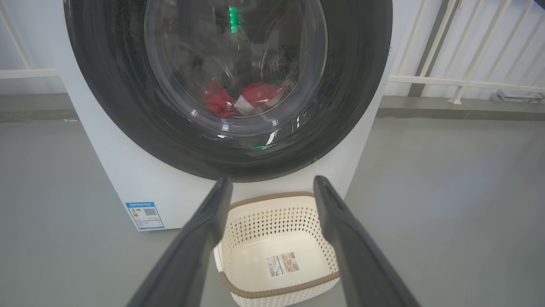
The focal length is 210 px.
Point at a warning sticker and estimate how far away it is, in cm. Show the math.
Pixel: (282, 265)
Opposite edges: (268, 268), (296, 261)
Apparent size = √((296 − 268)² + (268 − 261)²) = 29 px
Real size ≈ 7.5 cm
Distance from the camera = focal length × real size ÷ apparent size = 210 × 7.5 ÷ 29 = 54.3 cm
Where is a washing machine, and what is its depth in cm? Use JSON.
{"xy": [224, 88], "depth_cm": 46.7}
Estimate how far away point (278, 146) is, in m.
0.412
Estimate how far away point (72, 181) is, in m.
0.719
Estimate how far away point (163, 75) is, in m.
0.369
